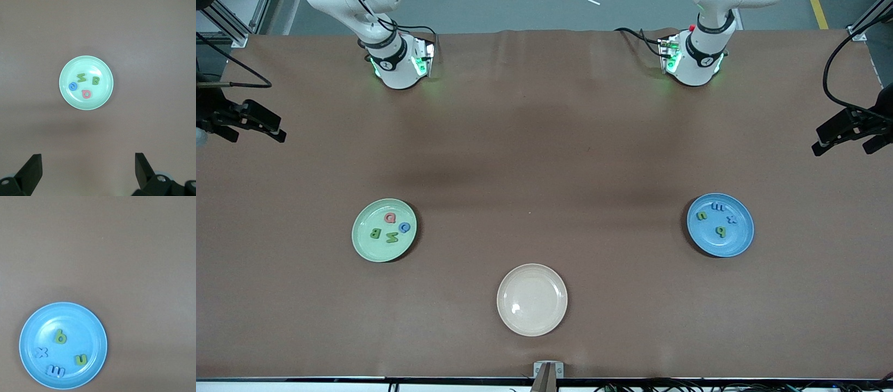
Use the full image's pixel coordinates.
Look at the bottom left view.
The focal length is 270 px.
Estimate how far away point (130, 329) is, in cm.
63.8
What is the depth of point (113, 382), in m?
0.643
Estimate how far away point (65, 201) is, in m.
0.618
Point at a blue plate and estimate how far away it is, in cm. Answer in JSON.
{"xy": [86, 322], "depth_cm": 62.5}
